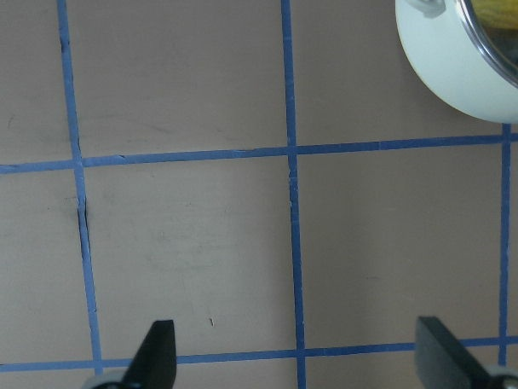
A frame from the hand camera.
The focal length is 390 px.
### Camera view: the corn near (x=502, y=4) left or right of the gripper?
right

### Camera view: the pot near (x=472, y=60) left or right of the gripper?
right

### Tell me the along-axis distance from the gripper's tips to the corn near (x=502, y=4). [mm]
198

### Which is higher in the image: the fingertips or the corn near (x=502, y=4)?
the corn near (x=502, y=4)

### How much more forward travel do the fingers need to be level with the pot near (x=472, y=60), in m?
0.166

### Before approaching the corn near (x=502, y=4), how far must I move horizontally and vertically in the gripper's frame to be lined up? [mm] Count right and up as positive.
196, 194

